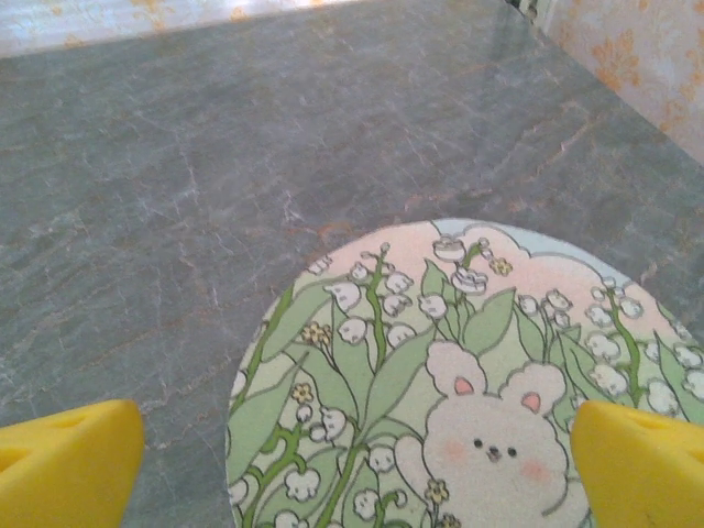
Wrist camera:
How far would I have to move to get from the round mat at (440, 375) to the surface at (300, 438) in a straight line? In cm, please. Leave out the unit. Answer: 5.6
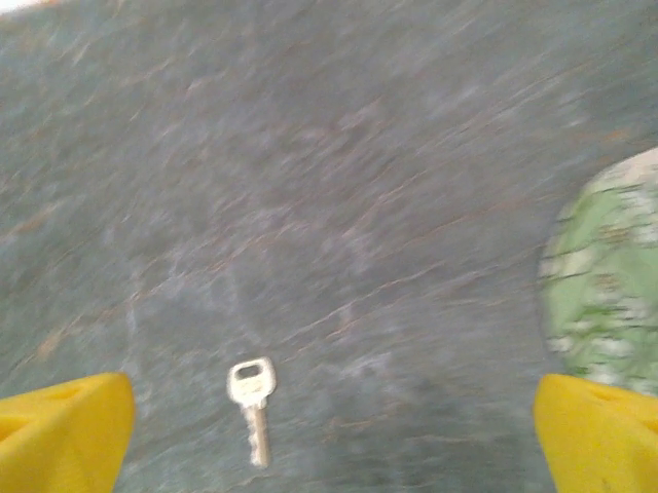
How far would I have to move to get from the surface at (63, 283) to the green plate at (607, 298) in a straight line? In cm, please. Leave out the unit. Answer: 32.5
